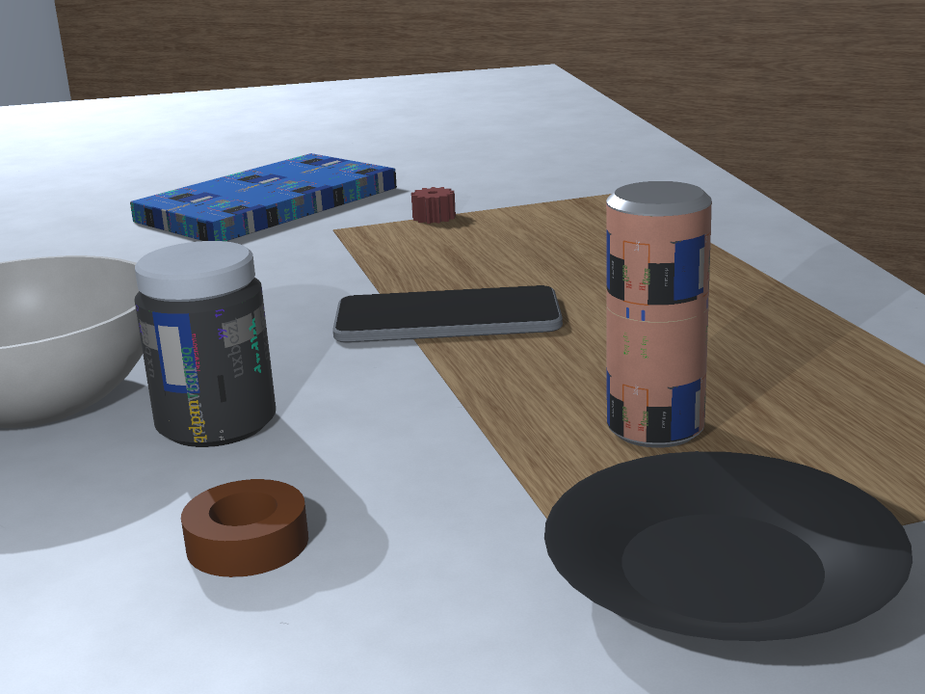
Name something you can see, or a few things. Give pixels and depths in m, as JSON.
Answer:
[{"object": "jar", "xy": [204, 342], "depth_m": 0.640}, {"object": "can", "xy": [657, 311], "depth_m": 0.608}]

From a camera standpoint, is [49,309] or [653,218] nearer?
[653,218]

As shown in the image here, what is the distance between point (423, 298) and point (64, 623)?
395 millimetres

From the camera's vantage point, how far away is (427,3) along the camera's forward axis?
3679 mm

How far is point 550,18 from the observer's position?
11.586ft

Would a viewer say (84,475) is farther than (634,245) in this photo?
Yes

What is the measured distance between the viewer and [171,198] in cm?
110.5

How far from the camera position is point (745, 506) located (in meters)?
0.567

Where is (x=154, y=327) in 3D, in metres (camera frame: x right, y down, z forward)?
(-0.164, -0.011, 0.642)

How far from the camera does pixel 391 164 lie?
1.273 meters

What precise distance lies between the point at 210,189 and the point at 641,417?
0.623m

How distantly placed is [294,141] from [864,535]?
3.302ft

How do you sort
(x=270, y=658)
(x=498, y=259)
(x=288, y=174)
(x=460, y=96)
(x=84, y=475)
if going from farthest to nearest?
1. (x=460, y=96)
2. (x=288, y=174)
3. (x=498, y=259)
4. (x=84, y=475)
5. (x=270, y=658)

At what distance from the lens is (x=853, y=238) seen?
3.390 m

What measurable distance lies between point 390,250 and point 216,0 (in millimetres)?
3280

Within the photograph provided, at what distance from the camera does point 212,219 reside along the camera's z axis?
3.382 feet

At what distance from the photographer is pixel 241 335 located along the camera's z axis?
0.650m

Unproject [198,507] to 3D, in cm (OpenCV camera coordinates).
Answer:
(-12.4, 7.6, 56.8)
